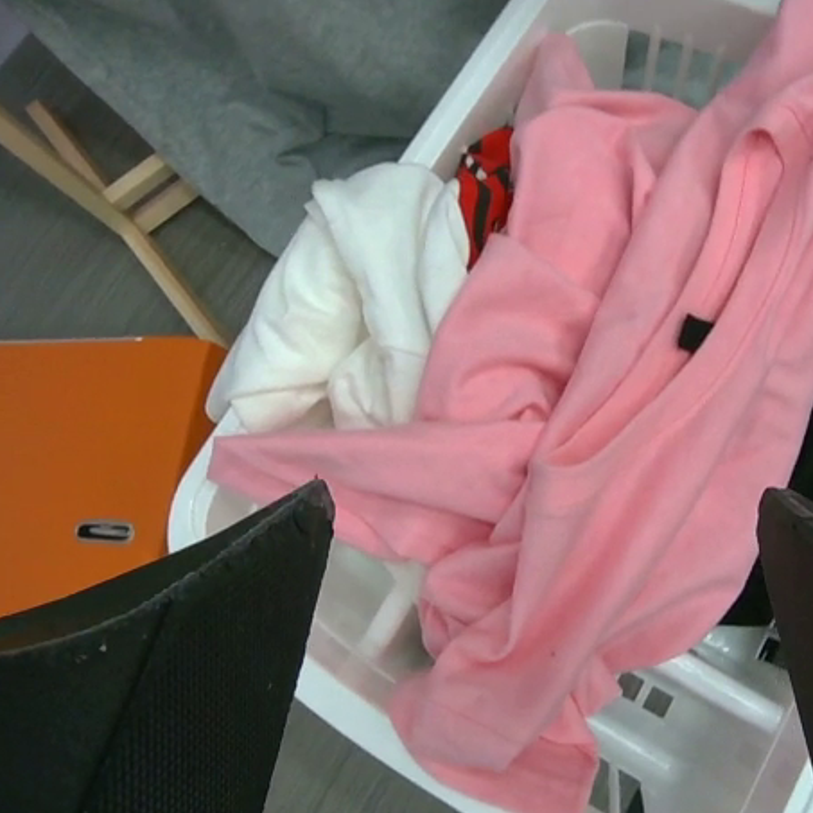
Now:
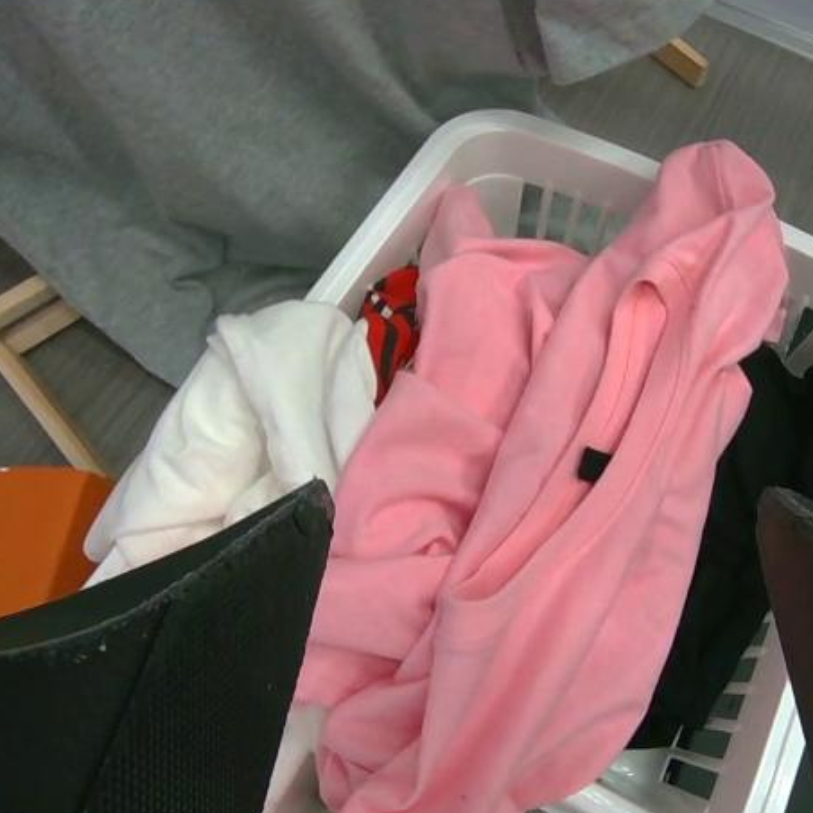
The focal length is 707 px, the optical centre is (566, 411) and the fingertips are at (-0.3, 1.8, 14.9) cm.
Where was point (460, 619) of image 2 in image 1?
[552, 485]
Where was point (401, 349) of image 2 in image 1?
[494, 211]
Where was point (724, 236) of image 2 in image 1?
out of view
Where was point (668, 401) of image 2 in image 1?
[779, 265]
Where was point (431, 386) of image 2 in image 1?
[525, 250]
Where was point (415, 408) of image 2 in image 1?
[508, 272]
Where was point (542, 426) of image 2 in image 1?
[641, 292]
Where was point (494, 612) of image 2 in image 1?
[586, 480]
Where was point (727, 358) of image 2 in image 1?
out of view
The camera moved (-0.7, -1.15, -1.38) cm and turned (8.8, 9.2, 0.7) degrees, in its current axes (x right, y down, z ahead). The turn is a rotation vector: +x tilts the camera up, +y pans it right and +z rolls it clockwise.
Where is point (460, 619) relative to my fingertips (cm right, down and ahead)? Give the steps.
Match in image 1: (552, 485)
Lens distortion: small
Without the rotation = (552, 485) rotated by (-8.8, -9.2, -0.7) degrees = (436, 601)
Disparity in x = 436 − 460 = -24 px
Pixels from centre = 436 − 566 = -130 px
Depth = (focal length × move right − pixels from centre × move ahead) / disparity = (707 × (-0.7) − (-130) × (-1.38)) / (-24) = (-494.9 − 179.4) / (-24) = -674.3 / (-24) = 28.1 cm
Right of the camera = (x − centre x) × depth / focal length = (460 − 566) × 28.1 / 707 = -4.2 cm
Down from the camera = (y − centre y) × depth / focal length = (619 − 411) × 28.1 / 707 = 8.3 cm
From the fingertips = (right, down, depth) − fingertips = (-4.2, 8.3, 28.1) − (-0.3, 1.8, 14.9) = (-3.9, 6.5, 13.2) cm
Is that point where the fingertips would close? no
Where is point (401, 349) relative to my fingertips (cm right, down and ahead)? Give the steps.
Match in image 1: (494, 211)
Lens distortion: small
Without the rotation = (494, 211) rotated by (-8.8, -9.2, -0.7) degrees = (378, 322)
Disparity in y = 322 − 349 = -27 px
Pixels from centre = 322 − 411 = -89 px
Depth = (focal length × move down − pixels from centre × move ahead) / disparity = (707 × (-1.15) − (-89) × (-1.38)) / (-27) = (-813.05 − 122.82) / (-27) = -935.87 / (-27) = 34.7 cm
Right of the camera = (x − centre x) × depth / focal length = (401 − 566) × 34.7 / 707 = -8.1 cm
Down from the camera = (y − centre y) × depth / focal length = (349 − 411) × 34.7 / 707 = -3.0 cm
From the fingertips = (right, down, depth) − fingertips = (-8.1, -3.0, 34.7) − (-0.3, 1.8, 14.9) = (-7.8, -4.8, 19.8) cm
Is that point where the fingertips would close? no
